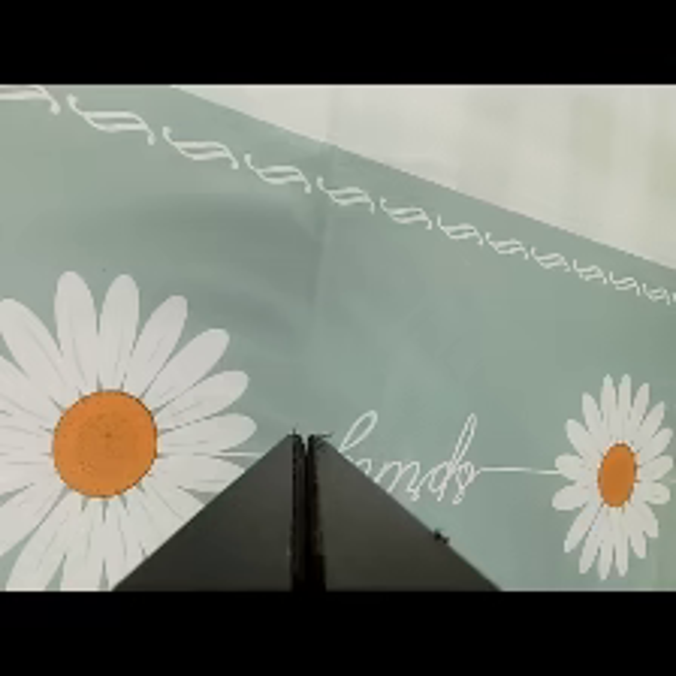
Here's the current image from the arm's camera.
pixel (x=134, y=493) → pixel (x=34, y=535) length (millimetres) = 36
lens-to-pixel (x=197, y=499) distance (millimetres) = 275
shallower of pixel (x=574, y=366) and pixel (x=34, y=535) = pixel (x=34, y=535)
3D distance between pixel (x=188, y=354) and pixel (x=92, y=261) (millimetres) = 49
